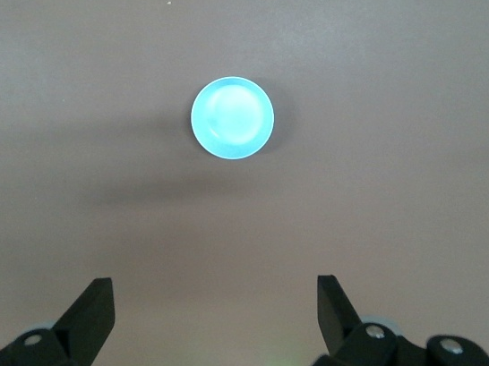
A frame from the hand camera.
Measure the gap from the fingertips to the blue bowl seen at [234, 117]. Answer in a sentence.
The blue bowl seen at [234, 117] sits 40 cm from the gripper's fingertips.
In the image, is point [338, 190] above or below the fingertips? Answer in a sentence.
In the image, point [338, 190] is above the fingertips.
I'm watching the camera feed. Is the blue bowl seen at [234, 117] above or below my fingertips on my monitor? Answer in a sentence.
The blue bowl seen at [234, 117] appears above the fingertips in the photo.
